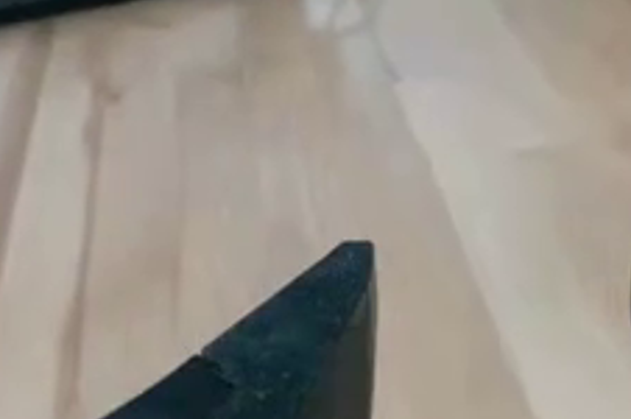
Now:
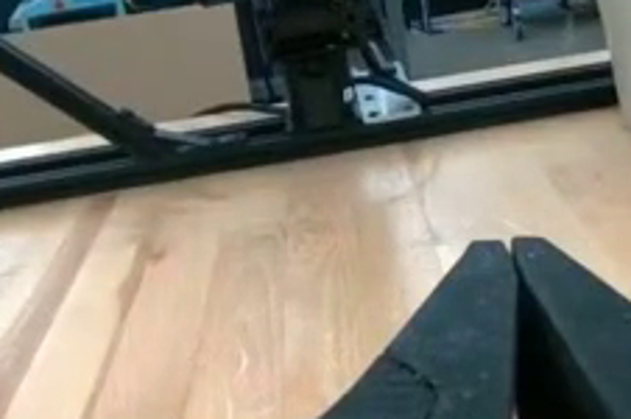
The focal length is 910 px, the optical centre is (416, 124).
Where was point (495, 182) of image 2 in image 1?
[445, 12]
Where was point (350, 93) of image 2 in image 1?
out of view
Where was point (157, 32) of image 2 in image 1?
out of view
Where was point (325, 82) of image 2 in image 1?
out of view
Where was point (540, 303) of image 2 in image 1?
on the gripper
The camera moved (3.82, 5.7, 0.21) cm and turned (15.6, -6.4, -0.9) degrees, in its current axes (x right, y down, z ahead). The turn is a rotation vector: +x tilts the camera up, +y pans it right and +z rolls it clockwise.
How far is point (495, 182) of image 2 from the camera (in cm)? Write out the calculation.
In image 1: (445, 12)
Lens distortion: small
Corrected for the turn = (445, 12) rotated by (-15.6, 6.4, 0.9) degrees = (548, 263)
Disparity in y = 263 - 182 = 81 px
Pixels from centre = 263 - 124 = 139 px
Depth = (focal length * move down - pixels from centre * move ahead) / disparity = (910 * 5.7 - 139 * 0.21) / 81 = (5187 - 29.19) / 81 = 5157.81 / 81 = 63.7 cm
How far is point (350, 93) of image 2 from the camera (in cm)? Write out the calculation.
In image 1: out of view, so can't triangulate
Depth by eye ~ 78.4 cm
